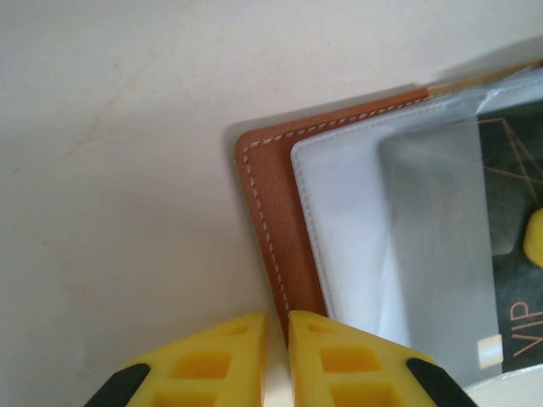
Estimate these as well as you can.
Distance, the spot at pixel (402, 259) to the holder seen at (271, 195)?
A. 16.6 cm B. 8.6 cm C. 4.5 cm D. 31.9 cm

C.

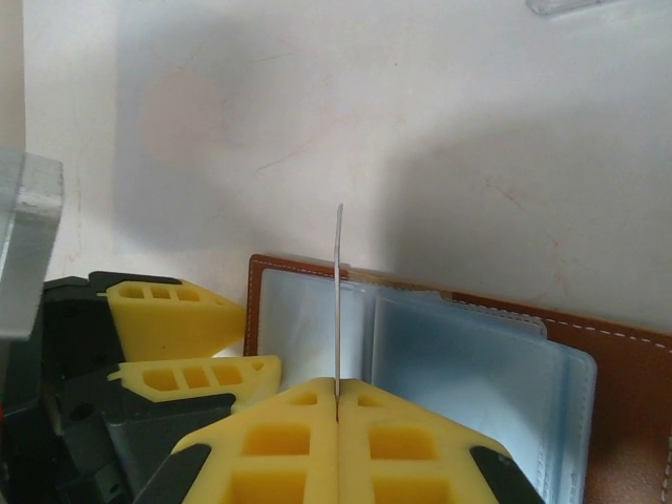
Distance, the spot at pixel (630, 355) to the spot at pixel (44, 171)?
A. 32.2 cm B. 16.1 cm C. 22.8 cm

B.

